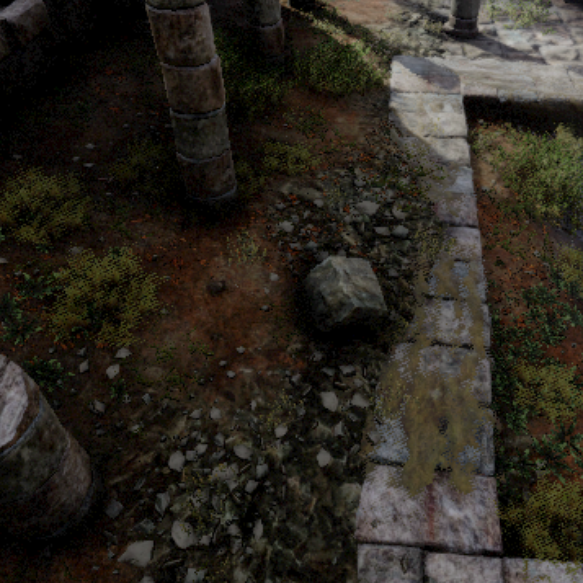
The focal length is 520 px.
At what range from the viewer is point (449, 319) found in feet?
18.1

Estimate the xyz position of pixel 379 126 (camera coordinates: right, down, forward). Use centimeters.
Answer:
(140, -261, 789)

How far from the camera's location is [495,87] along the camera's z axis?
8418mm

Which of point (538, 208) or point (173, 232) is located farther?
point (538, 208)

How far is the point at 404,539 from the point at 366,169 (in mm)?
4689

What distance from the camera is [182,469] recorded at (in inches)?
173

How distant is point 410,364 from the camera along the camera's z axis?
5.13m

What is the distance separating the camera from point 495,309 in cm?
578

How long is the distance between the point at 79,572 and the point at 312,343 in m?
2.49

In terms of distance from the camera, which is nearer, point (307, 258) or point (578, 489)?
point (578, 489)

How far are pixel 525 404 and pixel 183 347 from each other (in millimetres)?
3350

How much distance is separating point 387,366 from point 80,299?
9.65 ft

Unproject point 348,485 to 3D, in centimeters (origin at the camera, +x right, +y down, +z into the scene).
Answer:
(50, 158, 445)

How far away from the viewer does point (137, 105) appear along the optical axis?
7094mm

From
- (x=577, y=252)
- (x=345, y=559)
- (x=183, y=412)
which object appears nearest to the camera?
(x=345, y=559)

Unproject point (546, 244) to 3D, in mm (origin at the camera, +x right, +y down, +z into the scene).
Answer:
(3408, -638, 6574)

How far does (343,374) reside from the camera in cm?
501

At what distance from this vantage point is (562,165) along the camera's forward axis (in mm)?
7353

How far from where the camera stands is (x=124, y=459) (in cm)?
440

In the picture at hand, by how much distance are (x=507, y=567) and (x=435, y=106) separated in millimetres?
6661

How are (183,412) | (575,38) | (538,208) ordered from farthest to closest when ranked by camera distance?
(575,38), (538,208), (183,412)

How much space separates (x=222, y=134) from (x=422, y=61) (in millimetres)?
5481

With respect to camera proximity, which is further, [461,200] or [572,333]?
[461,200]
